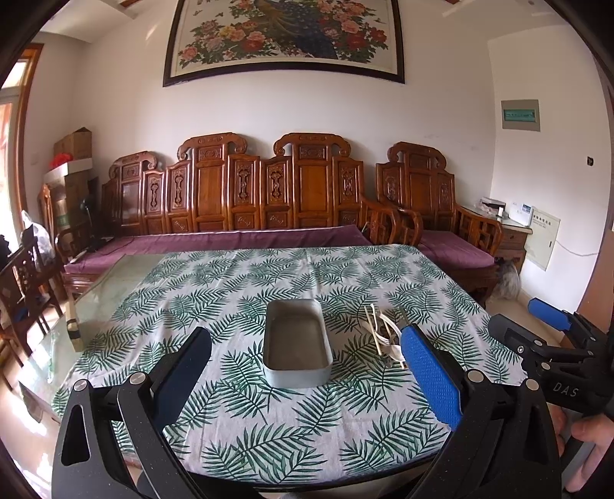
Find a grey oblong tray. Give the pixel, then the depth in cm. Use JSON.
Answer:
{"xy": [296, 342], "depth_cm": 48.7}

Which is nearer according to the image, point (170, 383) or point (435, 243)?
point (170, 383)

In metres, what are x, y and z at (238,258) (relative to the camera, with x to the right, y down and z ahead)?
(-0.253, -0.009, 0.860)

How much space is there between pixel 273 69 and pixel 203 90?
0.519 metres

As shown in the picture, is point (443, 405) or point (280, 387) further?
point (280, 387)

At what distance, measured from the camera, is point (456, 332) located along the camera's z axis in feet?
1.612

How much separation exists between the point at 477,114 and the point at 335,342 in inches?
89.94

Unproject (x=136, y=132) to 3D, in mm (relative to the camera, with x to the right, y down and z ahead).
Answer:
(-1337, -1012, 1281)

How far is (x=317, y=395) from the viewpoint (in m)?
0.367

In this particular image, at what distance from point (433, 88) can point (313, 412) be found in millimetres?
2161

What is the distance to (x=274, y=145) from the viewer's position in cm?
144.1

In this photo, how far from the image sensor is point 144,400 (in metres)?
0.057

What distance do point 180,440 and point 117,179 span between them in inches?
77.22

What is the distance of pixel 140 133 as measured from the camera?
129.3 cm

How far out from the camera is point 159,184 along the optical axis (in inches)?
56.06

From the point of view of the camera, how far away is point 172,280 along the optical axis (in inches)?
27.60

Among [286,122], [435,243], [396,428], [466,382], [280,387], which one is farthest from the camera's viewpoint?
[286,122]

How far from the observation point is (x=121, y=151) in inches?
51.69
